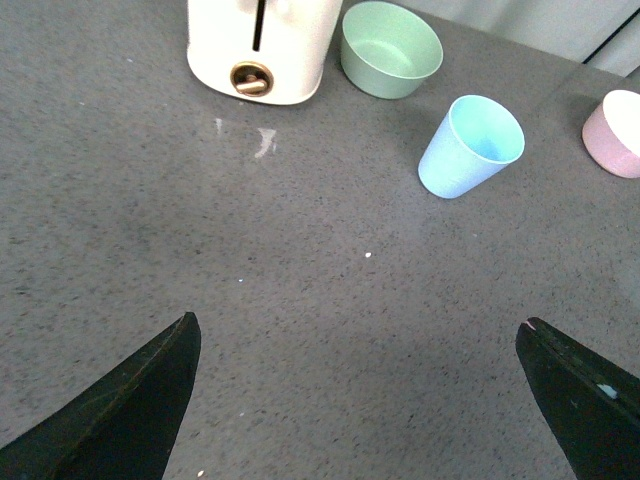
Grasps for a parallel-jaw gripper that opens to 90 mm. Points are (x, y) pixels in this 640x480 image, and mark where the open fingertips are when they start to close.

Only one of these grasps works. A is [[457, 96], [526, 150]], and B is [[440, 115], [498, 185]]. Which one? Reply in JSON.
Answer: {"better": "B", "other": "slips"}

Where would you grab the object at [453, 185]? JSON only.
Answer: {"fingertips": [[433, 119], [506, 177]]}

